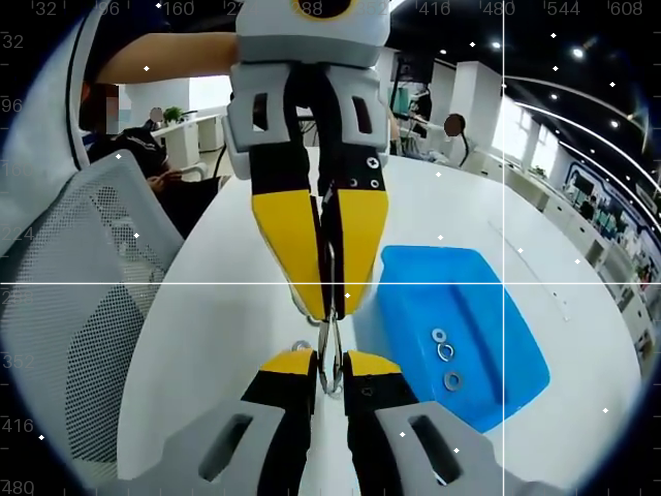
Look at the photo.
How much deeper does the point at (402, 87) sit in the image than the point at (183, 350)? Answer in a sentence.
The camera's distance to the point at (402, 87) is greater than its distance to the point at (183, 350) by 1281 millimetres.

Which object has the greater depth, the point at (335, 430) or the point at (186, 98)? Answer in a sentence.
For the point at (335, 430) versus the point at (186, 98), the deeper object is the point at (186, 98).

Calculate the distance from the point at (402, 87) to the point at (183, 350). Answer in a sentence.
The Euclidean distance from the point at (402, 87) to the point at (183, 350) measures 2115 millimetres.

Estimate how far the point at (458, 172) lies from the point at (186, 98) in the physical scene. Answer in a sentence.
The actual distance between the point at (186, 98) and the point at (458, 172) is close to 4900 millimetres.

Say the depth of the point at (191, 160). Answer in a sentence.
Along the camera's viewing axis, the point at (191, 160) is 2592 millimetres out.

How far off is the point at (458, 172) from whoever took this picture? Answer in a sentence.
From the lens, the point at (458, 172) is about 760 millimetres away.

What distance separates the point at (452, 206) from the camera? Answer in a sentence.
Relative to the camera, the point at (452, 206) sits at a depth of 440 millimetres.

